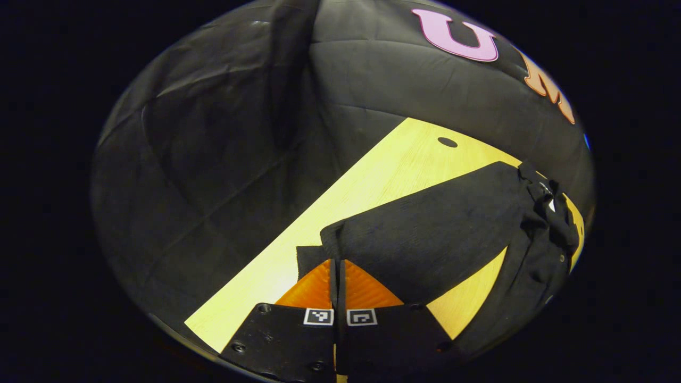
**For the log: distance between the spot at (x=273, y=244) and the spot at (x=372, y=202)? Measure in centimetres. Round it.**
12 centimetres

**For the log: distance between the spot at (x=205, y=168) and the spot at (x=400, y=264)? Measure in centimetres. Round it.**
42 centimetres

**For the log: distance between the spot at (x=336, y=153) and the spot at (x=328, y=167)? Measure in centimetres. Round it.**
8 centimetres

**When you look at this photo, can you tell me which of the two, the spot at (x=328, y=167) or the spot at (x=273, y=244), is positioned farther away from the camera that took it?**
the spot at (x=328, y=167)

**How far away from the viewer does the spot at (x=372, y=202) sit? Measure in centimetres. Round it.**
18 centimetres

**Ranking the spot at (x=205, y=168) and the spot at (x=336, y=153) by distance from the camera, which comes out farther?**
the spot at (x=336, y=153)

